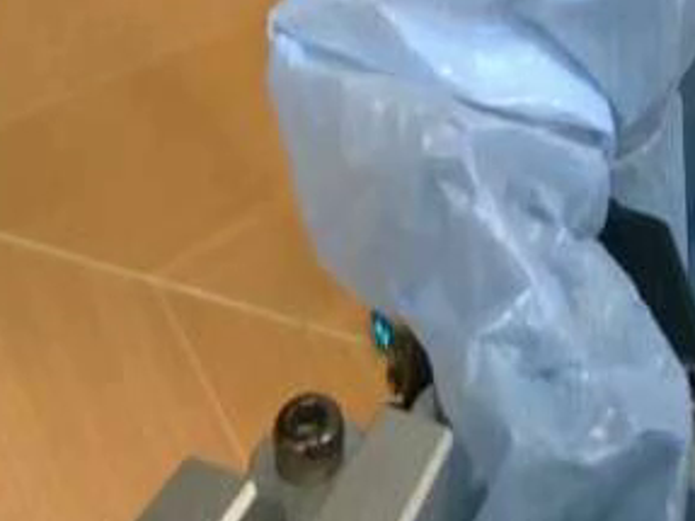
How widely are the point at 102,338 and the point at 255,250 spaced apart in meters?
0.11

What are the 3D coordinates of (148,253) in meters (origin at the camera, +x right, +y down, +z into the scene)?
(-0.133, -0.005, 0.566)

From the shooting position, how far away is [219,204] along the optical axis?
591mm

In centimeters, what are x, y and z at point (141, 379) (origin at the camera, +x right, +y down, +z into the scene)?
(-12.7, 5.5, 52.8)

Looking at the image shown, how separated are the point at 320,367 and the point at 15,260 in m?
0.20

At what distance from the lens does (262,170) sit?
0.61 metres

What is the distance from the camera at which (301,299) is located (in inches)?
22.29

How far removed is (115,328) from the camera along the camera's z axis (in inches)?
21.24

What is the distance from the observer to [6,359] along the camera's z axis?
0.52 meters

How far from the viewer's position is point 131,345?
536mm

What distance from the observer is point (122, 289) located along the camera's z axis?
1.809ft

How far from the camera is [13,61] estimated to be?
613 mm

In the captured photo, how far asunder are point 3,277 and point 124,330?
8.0cm

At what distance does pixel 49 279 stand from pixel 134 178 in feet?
0.26

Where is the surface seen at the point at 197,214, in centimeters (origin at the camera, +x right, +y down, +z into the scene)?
(-10.4, -2.6, 58.5)

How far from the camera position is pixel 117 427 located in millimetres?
512

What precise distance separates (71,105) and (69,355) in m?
0.15
